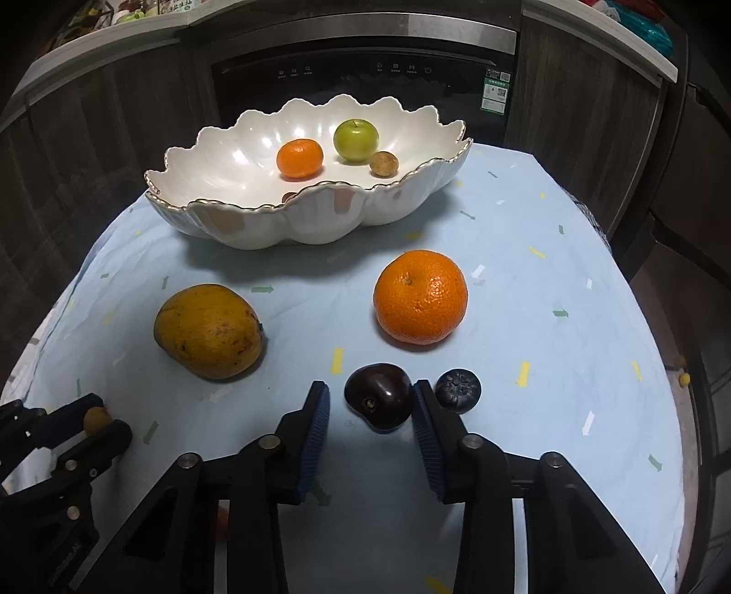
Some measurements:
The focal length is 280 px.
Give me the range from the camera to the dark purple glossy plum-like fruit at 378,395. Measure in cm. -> 10.6 centimetres, roughly.
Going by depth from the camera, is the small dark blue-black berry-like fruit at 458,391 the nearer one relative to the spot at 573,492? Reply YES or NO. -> NO
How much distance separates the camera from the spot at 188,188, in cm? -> Approximately 20.5 centimetres.
